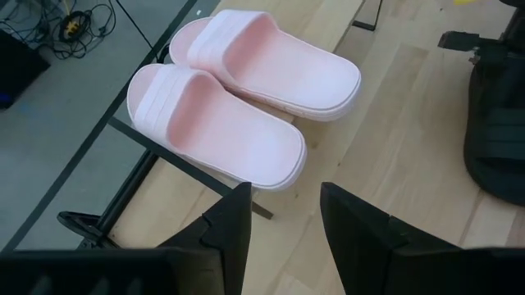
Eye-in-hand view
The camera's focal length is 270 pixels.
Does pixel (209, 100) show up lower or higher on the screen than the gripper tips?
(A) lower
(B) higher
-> (B) higher
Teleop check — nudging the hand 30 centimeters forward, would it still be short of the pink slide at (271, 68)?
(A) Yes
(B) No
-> (B) No
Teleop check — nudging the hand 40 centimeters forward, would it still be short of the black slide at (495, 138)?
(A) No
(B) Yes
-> (A) No
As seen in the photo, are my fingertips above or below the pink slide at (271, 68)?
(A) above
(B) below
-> (B) below
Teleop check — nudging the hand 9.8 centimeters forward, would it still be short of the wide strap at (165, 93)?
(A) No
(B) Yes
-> (B) Yes
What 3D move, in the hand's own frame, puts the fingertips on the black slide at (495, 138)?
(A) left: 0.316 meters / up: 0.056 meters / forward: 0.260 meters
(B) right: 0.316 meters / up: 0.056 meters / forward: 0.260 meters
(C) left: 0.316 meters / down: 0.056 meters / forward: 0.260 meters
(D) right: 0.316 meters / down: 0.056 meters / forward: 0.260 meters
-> (D) right: 0.316 meters / down: 0.056 meters / forward: 0.260 meters
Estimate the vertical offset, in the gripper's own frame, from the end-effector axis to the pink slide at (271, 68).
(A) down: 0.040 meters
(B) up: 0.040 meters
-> (B) up: 0.040 meters
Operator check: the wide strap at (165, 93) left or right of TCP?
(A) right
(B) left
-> (B) left
